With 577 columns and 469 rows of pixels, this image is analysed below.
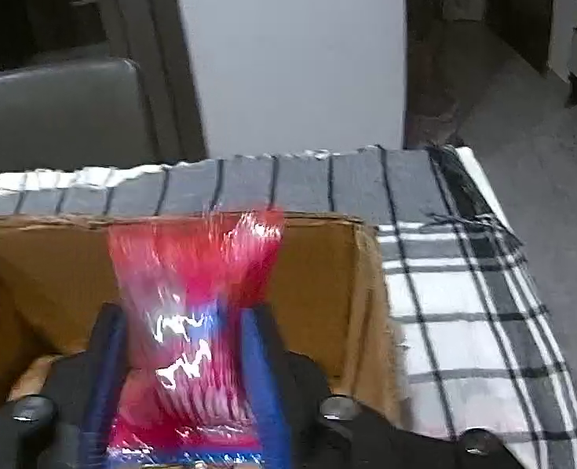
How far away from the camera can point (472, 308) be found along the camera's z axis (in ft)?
1.224

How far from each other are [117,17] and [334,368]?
1447 millimetres

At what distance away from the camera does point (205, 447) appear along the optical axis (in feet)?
0.381

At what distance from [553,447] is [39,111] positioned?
2.245 feet

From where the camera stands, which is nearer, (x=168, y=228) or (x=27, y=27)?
(x=168, y=228)

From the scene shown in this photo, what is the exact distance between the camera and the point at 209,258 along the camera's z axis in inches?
5.05

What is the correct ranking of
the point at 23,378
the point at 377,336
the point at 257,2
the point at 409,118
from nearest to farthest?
the point at 377,336 < the point at 23,378 < the point at 257,2 < the point at 409,118

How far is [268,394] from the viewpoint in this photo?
93mm

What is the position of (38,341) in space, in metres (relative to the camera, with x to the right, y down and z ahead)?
(-0.181, 0.083, 0.318)

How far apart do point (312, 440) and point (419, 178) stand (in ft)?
1.490

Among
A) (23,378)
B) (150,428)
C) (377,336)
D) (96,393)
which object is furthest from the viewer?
(23,378)

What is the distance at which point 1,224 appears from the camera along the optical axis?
24.1 cm

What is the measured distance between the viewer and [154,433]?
0.382 feet

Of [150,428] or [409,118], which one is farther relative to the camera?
[409,118]

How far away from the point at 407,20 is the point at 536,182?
0.868 m

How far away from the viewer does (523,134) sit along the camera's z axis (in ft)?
6.240

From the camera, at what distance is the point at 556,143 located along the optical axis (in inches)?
72.78

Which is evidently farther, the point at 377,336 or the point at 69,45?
the point at 69,45

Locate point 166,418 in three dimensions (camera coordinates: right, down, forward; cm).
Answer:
(-3.0, 4.8, 11.7)

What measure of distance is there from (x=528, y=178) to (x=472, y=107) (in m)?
0.563

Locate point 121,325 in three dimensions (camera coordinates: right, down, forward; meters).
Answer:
(-0.039, 0.023, 0.110)

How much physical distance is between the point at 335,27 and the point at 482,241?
938 mm

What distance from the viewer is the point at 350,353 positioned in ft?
0.902
